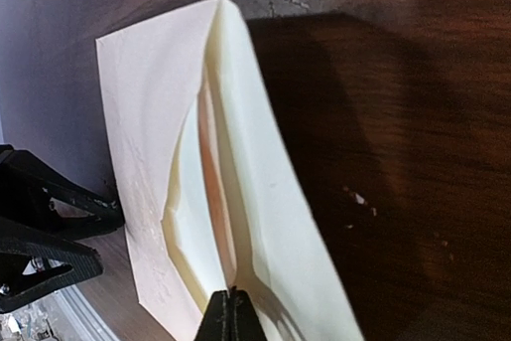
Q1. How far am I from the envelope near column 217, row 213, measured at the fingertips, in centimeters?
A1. 3.0cm

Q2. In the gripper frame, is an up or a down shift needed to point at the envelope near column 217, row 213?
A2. up

